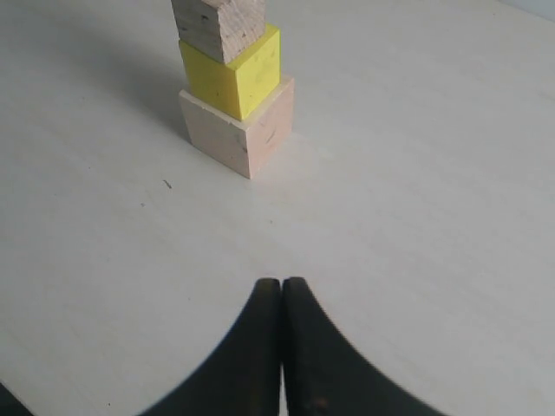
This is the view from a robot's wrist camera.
Of the point at (x=487, y=331) and the point at (x=258, y=343), the one nearer the lens is the point at (x=258, y=343).
Between the point at (x=88, y=103) and the point at (x=199, y=358), the more distant from the lens is the point at (x=88, y=103).
The point at (x=224, y=185) sits 17.3 inches from the camera.
Looking at the point at (x=320, y=21) and the point at (x=95, y=178), the one further back is the point at (x=320, y=21).
